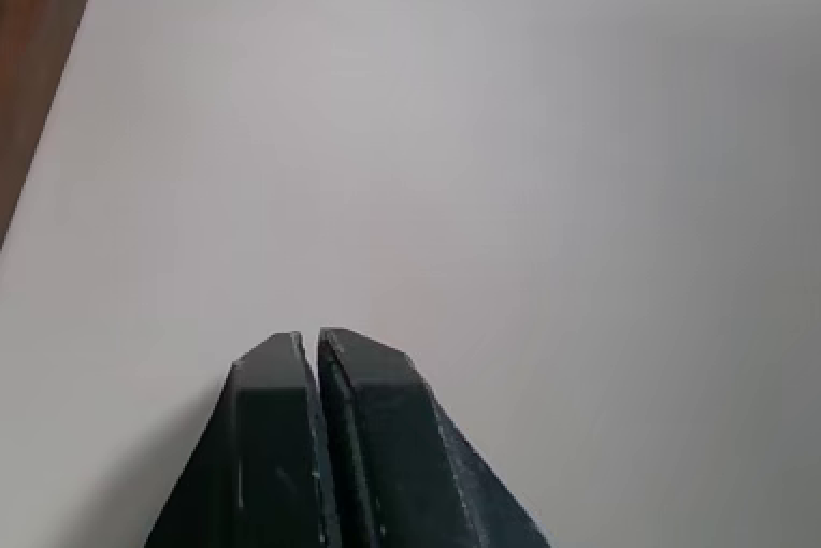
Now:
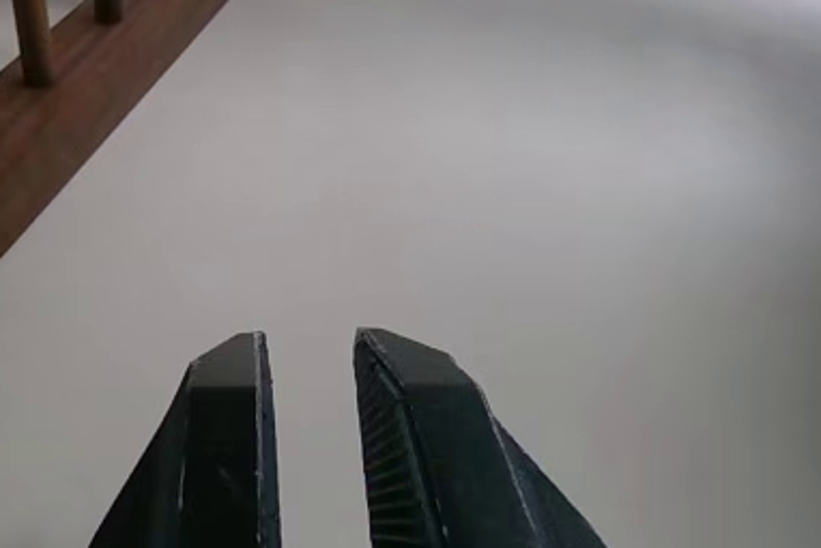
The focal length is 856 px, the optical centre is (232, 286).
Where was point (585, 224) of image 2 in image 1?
[358, 37]
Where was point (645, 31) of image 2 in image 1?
out of view
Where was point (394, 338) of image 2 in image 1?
on the gripper
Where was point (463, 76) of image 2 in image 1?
out of view
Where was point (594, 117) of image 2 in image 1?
out of view
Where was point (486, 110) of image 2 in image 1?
out of view
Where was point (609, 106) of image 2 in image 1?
out of view
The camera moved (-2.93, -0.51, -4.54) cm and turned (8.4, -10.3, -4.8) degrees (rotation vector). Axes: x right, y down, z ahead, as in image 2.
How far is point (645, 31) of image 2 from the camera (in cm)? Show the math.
In image 1: out of view, so can't triangulate
Depth by eye ≈ 27.5 cm
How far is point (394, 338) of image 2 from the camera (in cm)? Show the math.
In image 1: it moves with the camera, so can't triangulate
Depth by eye ≈ 9.5 cm
